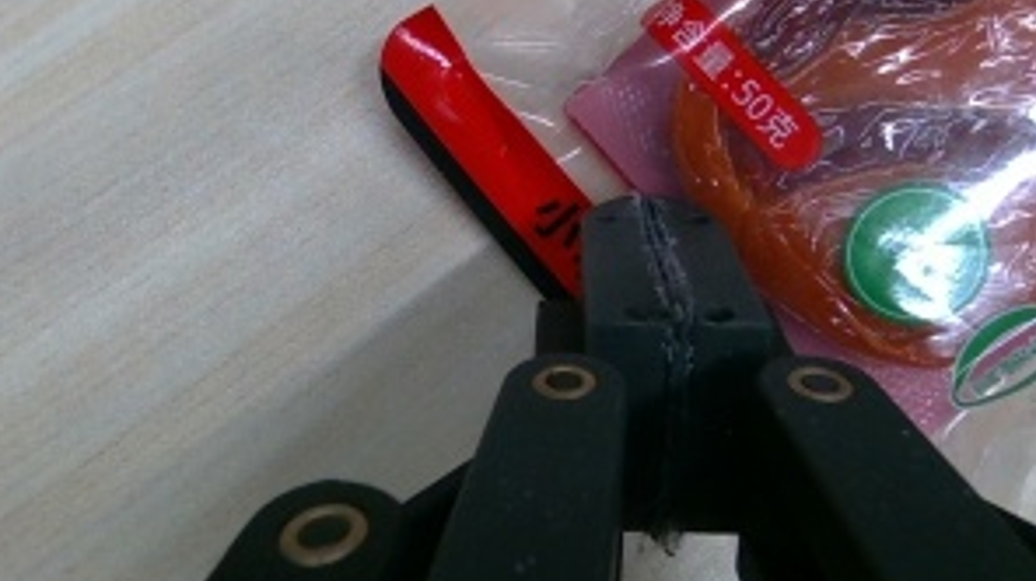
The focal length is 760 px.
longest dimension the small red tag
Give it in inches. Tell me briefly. Probably 1.1 in.
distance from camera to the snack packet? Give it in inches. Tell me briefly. Somewhere near 3.5 in.
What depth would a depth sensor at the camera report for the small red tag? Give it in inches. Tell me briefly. The small red tag sits about 3.6 in away.
